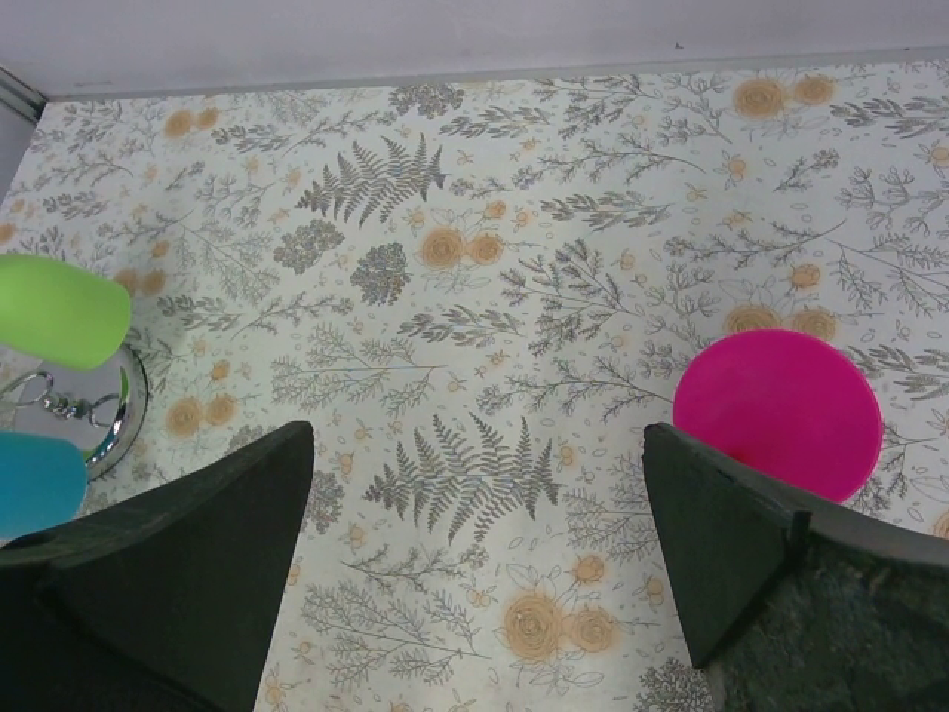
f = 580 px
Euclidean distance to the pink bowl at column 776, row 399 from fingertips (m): 0.170
